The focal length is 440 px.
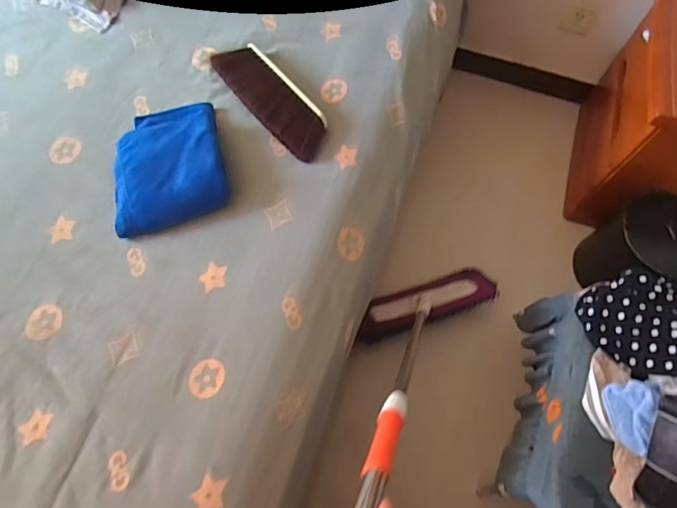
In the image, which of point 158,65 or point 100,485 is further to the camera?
point 158,65

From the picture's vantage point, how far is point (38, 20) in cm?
102.5

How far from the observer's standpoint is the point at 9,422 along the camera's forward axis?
2.279 feet

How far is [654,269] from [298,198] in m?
0.820

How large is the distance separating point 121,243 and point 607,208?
4.184 feet

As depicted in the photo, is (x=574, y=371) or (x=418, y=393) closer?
(x=574, y=371)

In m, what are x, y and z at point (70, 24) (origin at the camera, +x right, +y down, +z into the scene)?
(-0.582, -0.501, 1.011)

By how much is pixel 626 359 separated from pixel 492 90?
1.118m

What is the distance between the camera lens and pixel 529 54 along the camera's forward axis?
55.40 inches

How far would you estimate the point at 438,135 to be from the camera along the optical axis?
4.796 ft

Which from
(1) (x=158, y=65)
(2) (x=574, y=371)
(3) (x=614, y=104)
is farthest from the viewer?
(3) (x=614, y=104)

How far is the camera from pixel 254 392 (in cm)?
68.5

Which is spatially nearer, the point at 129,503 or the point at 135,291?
the point at 129,503

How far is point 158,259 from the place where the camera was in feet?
2.590

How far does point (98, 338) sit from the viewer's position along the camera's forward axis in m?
0.742

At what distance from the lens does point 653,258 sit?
3.167 feet

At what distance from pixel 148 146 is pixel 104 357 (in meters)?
0.376

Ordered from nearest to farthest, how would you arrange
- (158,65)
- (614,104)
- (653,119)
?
(653,119) < (158,65) < (614,104)

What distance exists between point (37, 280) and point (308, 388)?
0.499 metres

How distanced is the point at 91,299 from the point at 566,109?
1492mm

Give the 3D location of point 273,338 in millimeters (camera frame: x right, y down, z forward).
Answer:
(-102, 135, 712)

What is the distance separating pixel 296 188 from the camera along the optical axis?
2.690ft

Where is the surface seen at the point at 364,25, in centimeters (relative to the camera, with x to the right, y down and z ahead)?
(5.9, -50.0, 95.7)
